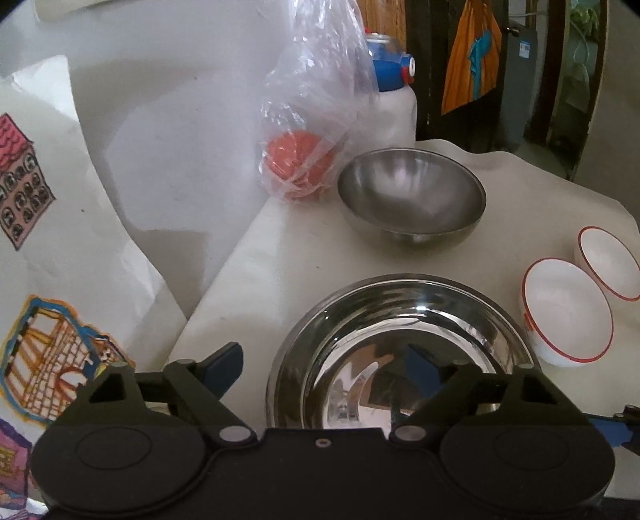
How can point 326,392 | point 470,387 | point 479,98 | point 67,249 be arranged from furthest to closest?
1. point 479,98
2. point 326,392
3. point 67,249
4. point 470,387

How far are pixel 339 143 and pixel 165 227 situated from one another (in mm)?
165

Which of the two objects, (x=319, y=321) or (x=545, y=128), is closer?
(x=319, y=321)

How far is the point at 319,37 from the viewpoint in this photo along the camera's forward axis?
6.73 inches

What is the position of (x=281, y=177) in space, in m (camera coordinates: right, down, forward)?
(-0.038, -0.092, 0.268)

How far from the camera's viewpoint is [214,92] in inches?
8.06

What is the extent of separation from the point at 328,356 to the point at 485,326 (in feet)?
0.342

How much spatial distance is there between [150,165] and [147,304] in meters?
0.095

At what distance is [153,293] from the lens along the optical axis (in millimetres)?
186

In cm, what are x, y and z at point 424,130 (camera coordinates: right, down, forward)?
(22.8, -32.7, 58.7)

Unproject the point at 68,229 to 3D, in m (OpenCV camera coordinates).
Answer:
(-0.139, -0.026, 0.118)

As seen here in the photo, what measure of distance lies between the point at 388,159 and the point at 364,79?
80mm

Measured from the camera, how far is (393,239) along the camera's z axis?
0.205 m

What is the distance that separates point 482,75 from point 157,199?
3.290 ft

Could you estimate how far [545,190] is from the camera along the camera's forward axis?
0.288 meters

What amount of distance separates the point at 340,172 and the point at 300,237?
7.0 centimetres

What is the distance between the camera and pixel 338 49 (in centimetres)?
17.9

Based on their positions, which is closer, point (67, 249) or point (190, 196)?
point (67, 249)

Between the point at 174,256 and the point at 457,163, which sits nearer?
the point at 174,256

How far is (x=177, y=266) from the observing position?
0.214 meters

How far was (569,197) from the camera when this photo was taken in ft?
0.923

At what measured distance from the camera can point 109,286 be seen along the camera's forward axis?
15.1 centimetres

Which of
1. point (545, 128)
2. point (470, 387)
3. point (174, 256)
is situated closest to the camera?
point (470, 387)
